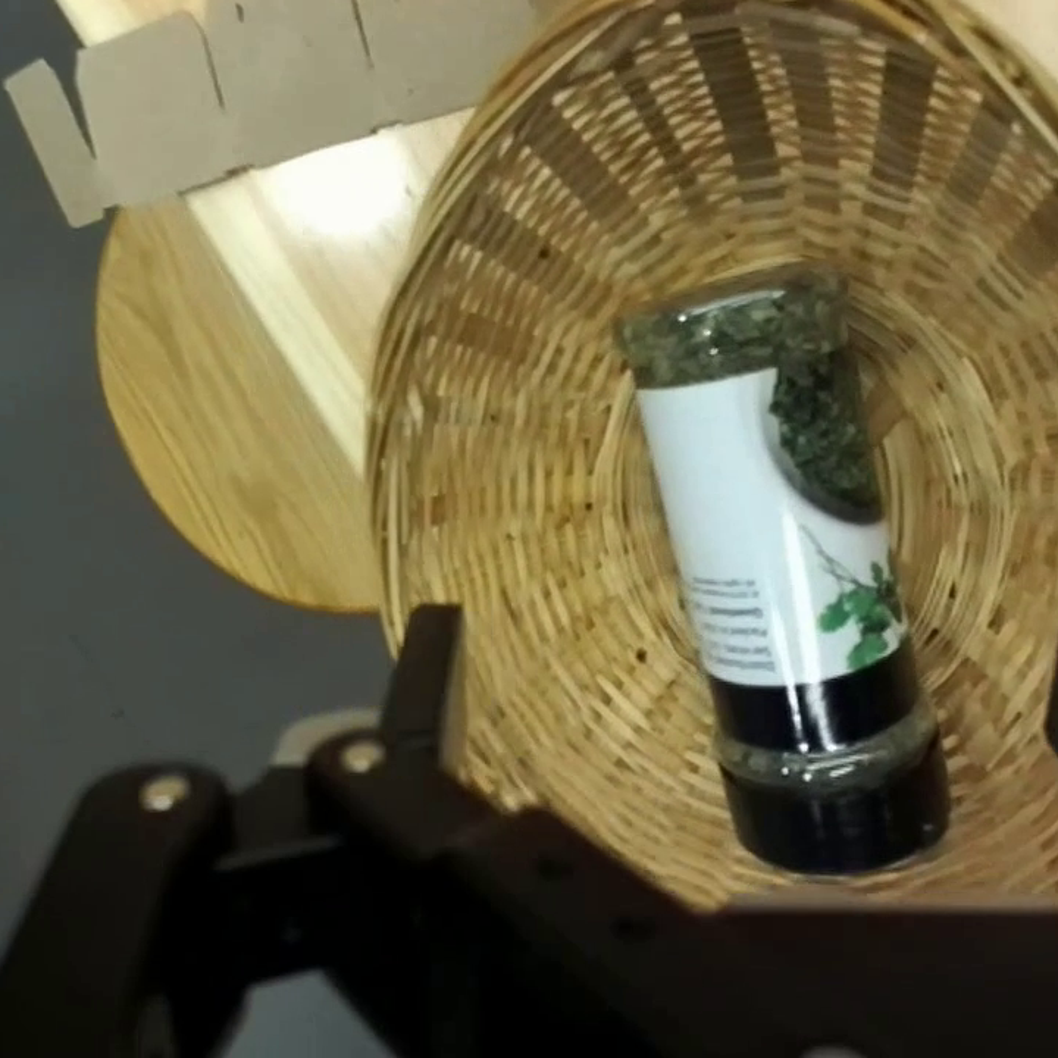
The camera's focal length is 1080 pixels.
Input: Give me the width of the spice jar, please. (in cm) Format: JSON
Output: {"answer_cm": 4.3}
Input: Sanity check: how long is the spice jar really in cm? Format: JSON
Output: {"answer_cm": 12.7}
